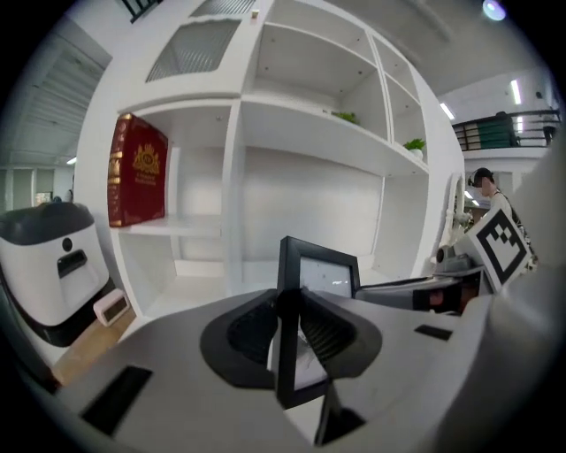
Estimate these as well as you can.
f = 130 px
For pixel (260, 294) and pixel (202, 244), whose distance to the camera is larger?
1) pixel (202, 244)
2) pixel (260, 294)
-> 1
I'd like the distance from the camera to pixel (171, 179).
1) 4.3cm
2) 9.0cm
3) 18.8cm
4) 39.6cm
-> 4
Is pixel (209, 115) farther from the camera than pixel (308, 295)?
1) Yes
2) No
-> 1
